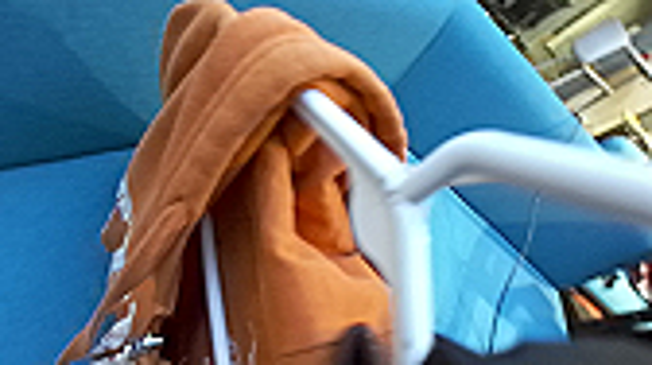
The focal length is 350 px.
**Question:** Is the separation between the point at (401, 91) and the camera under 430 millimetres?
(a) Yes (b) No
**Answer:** b

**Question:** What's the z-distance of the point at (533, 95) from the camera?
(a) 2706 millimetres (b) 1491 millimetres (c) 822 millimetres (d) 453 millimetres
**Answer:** c

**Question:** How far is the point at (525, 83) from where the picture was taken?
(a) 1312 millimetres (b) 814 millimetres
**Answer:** b

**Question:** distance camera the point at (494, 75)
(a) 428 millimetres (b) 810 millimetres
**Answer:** b

